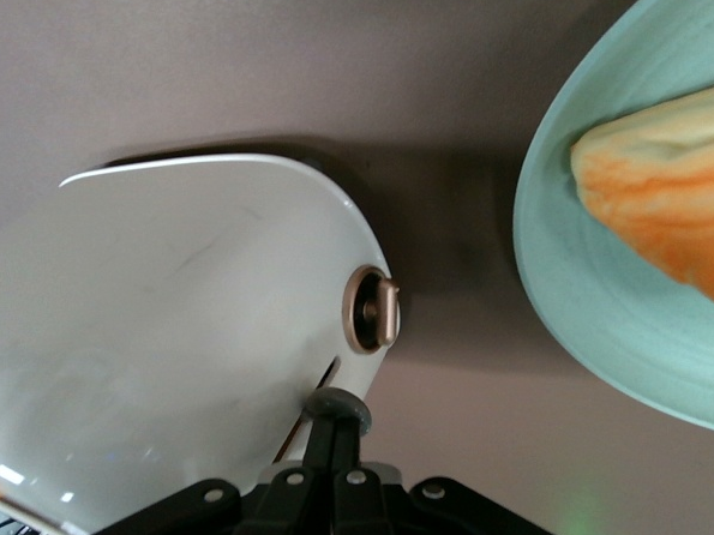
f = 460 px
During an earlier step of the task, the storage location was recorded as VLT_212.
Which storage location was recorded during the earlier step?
The recorded storage location was VLT_212.
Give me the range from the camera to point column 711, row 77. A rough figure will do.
roughly 13 centimeters
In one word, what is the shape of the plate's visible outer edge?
Curved
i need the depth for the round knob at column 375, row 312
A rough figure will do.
roughly 20 centimeters
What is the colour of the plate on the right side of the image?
Light teal
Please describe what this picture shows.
The picture shows a glossy white object with a copper-coloured knob beside a plate holding a piece of bread, with a black gripper at the bottom edge.
